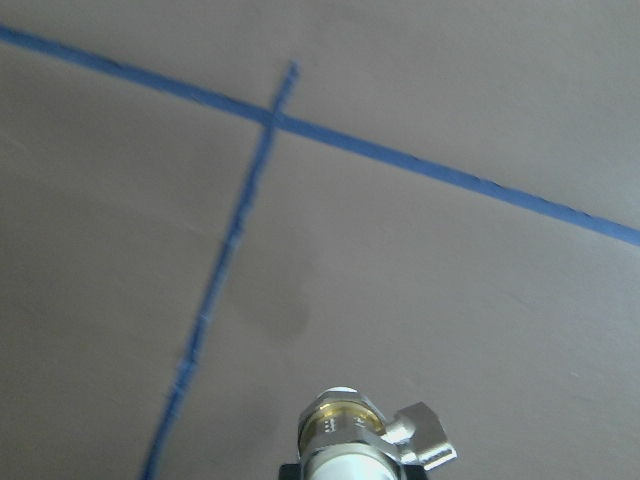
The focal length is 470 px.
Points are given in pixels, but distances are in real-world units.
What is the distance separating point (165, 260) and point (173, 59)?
0.412ft

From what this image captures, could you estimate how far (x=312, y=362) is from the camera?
11.88 inches

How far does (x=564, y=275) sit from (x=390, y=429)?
0.596 ft

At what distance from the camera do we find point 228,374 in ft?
0.974

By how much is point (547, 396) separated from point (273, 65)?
0.285 m

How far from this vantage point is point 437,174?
0.305 meters

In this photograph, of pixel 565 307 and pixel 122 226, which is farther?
pixel 565 307

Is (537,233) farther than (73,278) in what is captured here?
Yes

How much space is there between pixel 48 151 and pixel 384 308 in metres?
0.232

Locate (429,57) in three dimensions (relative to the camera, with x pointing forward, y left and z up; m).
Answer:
(0.303, -0.071, 0.121)

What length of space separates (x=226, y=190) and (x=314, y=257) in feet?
0.230

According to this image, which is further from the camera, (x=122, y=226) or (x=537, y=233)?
(x=537, y=233)

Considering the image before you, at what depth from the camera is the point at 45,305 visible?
0.287m

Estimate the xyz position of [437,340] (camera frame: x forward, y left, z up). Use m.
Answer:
(0.308, -0.077, -0.065)

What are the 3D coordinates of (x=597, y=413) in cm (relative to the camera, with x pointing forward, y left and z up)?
(31.8, -19.0, -11.7)

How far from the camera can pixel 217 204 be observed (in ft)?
0.962

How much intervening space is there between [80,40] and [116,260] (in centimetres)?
13.7

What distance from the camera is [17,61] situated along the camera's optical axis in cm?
28.3

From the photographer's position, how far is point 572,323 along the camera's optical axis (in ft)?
1.035

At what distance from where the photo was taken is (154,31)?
0.947 feet

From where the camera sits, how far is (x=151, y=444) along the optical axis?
0.294 metres
